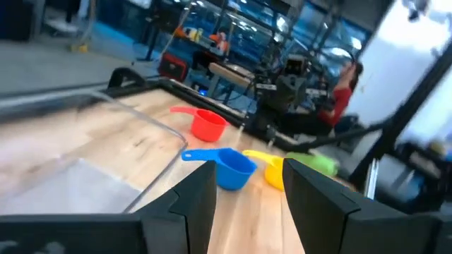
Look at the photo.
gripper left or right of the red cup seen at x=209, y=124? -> right
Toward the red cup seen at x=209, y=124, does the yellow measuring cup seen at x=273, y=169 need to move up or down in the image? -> up
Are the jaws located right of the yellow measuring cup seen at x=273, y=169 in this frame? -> nope
